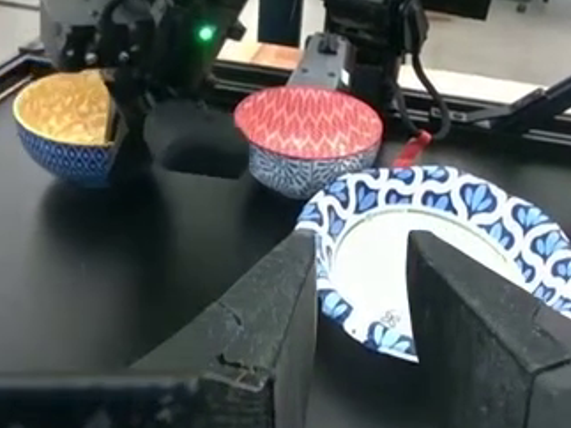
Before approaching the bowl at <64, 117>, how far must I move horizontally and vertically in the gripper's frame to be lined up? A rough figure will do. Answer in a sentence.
Move the gripper 0.22m to the left and 0.08m down.
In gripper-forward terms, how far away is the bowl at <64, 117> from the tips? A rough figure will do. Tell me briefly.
Approximately 0.36m.
